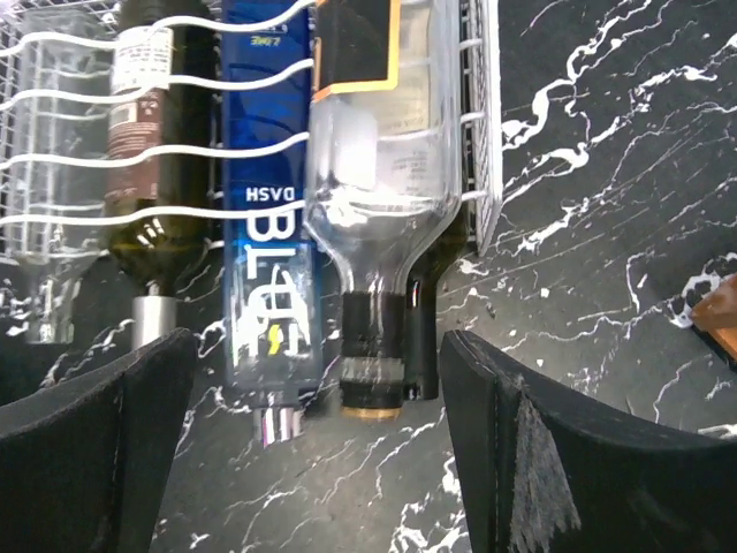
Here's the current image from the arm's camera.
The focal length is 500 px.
Operator: Distance of the spot at (517, 289) from the lens? I need it in centimetres. Tell me briefly.
Robot: 36.0 cm or so.
Operator: Out of the spot at (458, 493) and the spot at (61, 54), which one is the farther away? Answer in a sentence.
Robot: My answer is the spot at (61, 54).
Operator: From where this photo was taken, how far away is the spot at (31, 273)? I need it in centimetres. Tell me briefly.
Robot: Somewhere near 38.5 cm.
Operator: Check if the spot at (484, 471) is closer to camera than the spot at (329, 407).
Robot: Yes.
